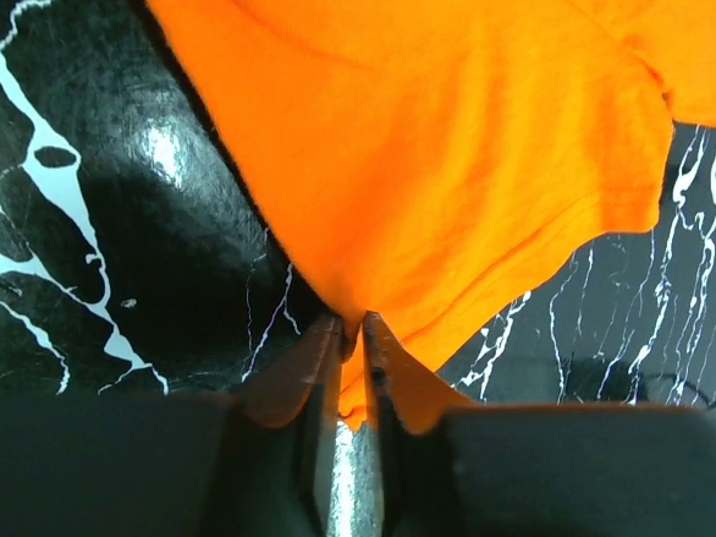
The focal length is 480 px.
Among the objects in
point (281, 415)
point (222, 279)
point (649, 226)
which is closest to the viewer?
point (281, 415)

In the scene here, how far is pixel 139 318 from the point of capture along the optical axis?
0.395ft

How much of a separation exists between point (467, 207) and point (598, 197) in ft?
0.243

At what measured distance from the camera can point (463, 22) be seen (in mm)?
144

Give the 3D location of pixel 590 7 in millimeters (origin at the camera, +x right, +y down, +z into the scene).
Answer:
(86, -96, 173)

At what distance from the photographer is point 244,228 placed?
0.423ft

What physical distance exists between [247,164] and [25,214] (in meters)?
0.051

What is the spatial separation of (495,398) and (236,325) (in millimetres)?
131

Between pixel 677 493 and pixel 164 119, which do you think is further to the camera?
pixel 164 119

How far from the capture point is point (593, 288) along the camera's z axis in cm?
23.4

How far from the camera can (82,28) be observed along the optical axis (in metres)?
0.098

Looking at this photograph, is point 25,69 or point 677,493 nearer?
point 677,493

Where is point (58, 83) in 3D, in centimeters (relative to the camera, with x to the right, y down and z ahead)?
(-6.3, -3.9, 9.8)

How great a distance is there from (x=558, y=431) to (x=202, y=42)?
0.361ft

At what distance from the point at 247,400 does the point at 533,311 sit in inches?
6.47

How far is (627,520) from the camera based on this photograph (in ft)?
0.096

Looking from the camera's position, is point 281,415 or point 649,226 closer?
point 281,415

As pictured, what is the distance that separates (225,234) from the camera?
127 millimetres

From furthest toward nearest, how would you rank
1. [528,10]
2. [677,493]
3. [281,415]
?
[528,10]
[281,415]
[677,493]

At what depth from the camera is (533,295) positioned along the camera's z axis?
8.22 inches

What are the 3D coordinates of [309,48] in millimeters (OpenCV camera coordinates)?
(-12, -57, 121)

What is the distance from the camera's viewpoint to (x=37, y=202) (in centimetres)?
10.2

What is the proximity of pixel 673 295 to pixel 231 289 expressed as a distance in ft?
0.900
